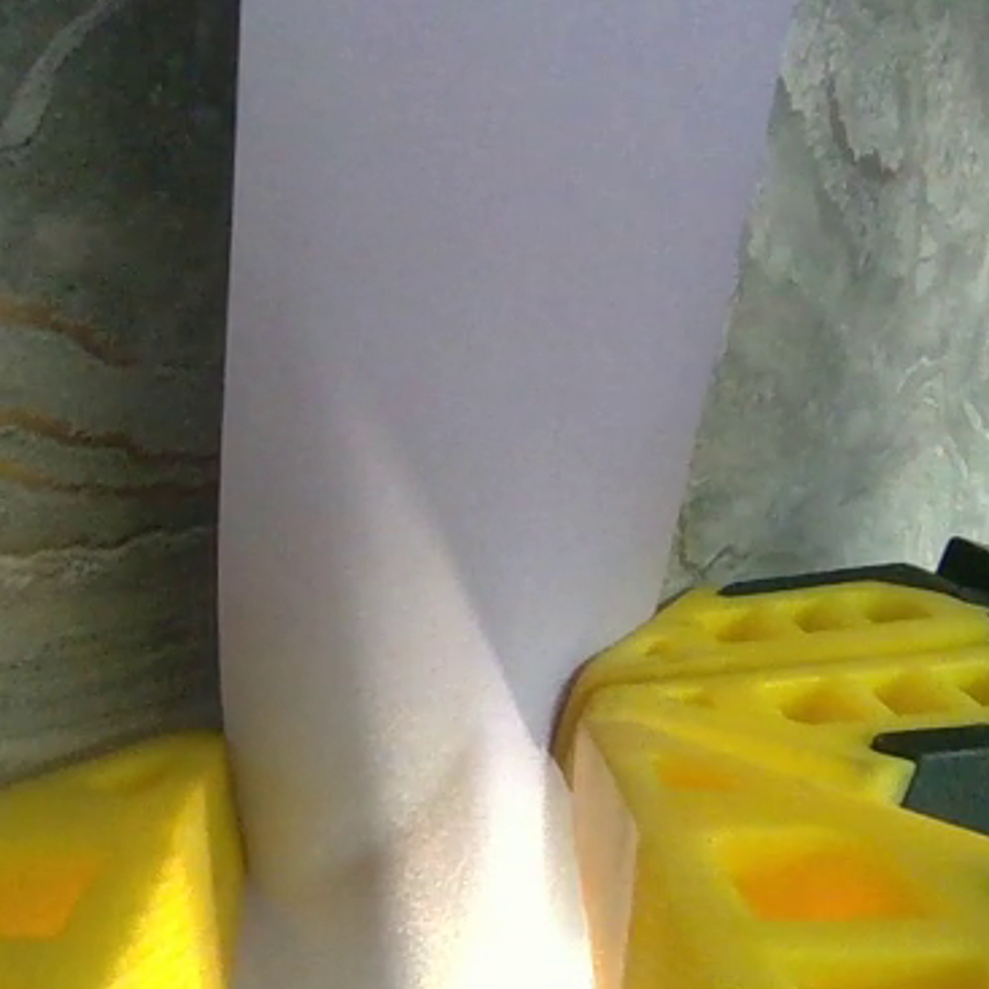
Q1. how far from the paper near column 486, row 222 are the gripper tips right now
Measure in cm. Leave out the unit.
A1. 4.9

